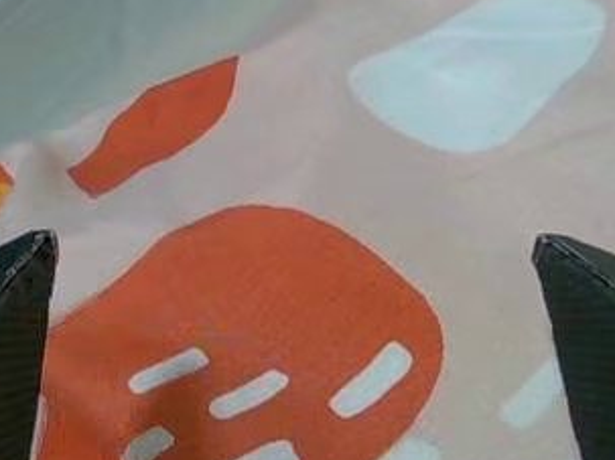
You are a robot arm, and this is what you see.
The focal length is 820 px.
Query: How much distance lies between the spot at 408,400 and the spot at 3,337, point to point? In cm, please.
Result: Close to 8.0 centimeters.
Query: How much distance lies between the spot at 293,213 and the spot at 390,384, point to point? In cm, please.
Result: Close to 4.4 centimeters.
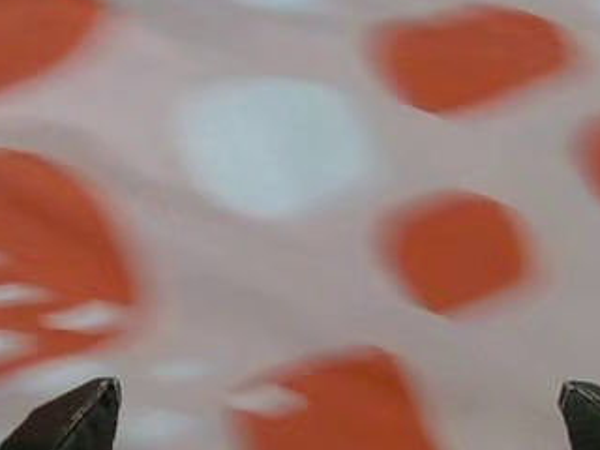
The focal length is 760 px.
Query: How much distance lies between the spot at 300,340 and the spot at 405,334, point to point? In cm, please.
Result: Close to 2.6 centimeters.
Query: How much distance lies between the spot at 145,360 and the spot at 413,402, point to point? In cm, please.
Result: Close to 6.4 centimeters.
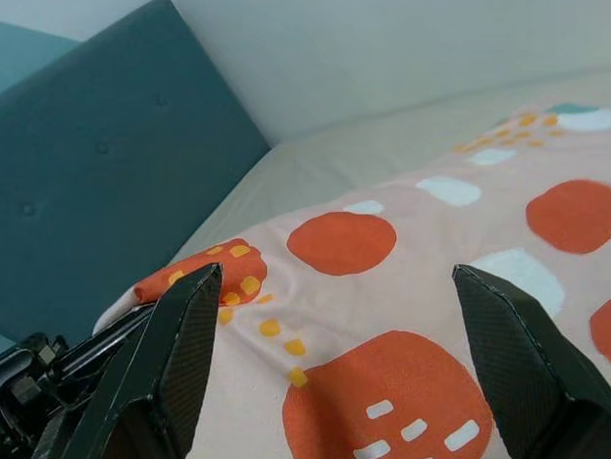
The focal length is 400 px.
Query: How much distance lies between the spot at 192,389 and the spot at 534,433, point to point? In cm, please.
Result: Close to 6.8 centimeters.
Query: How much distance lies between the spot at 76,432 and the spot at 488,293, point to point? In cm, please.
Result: Close to 8.7 centimeters.
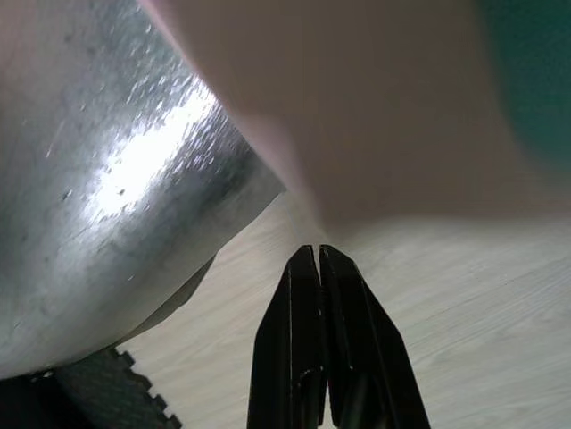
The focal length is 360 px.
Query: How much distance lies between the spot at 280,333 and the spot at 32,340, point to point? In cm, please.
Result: Close to 8.4 centimeters.
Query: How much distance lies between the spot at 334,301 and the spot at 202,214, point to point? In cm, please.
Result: Close to 4.1 centimeters.
